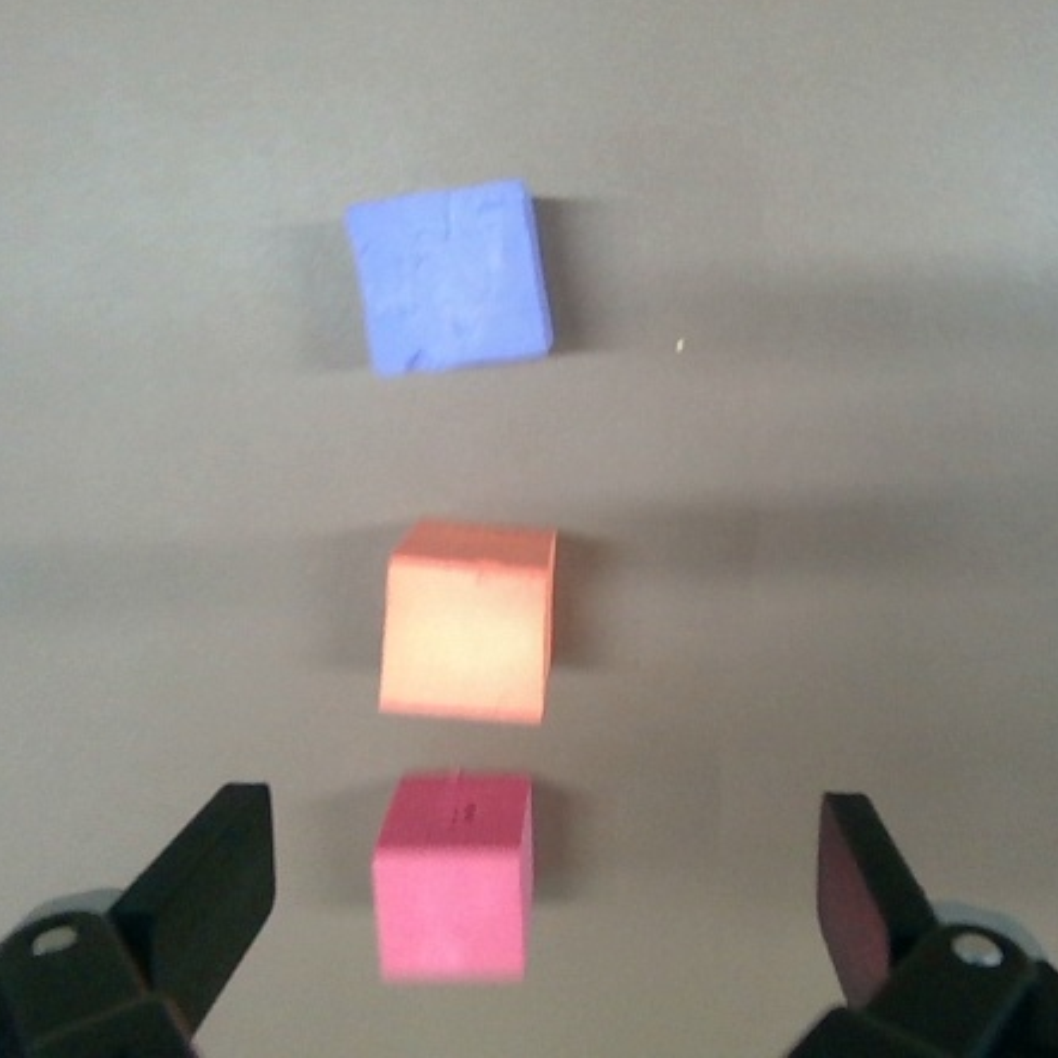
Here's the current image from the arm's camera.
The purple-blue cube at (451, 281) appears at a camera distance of 31.5 centimeters.
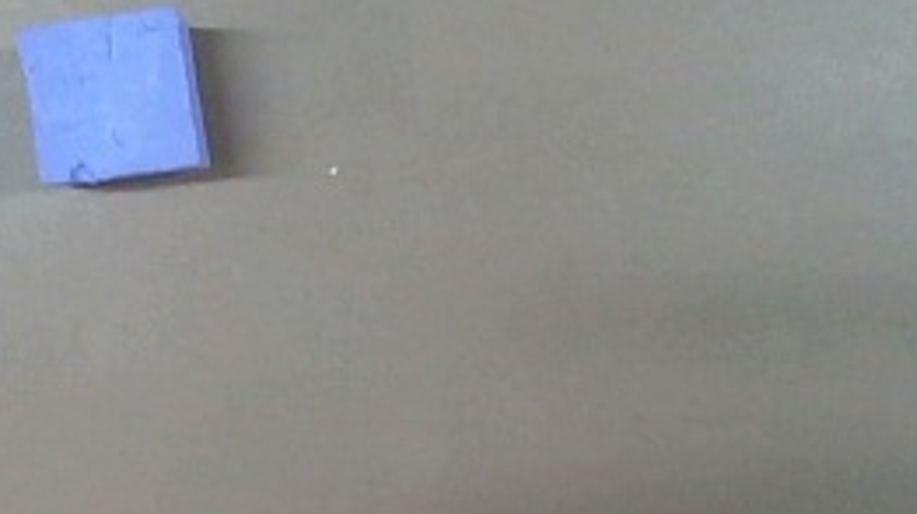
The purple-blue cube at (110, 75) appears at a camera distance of 50.5 centimeters.
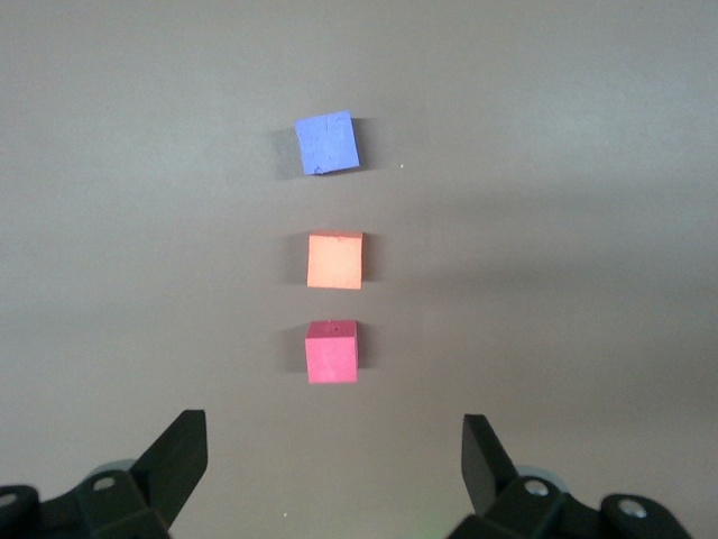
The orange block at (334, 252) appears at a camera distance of 49.8 centimeters.
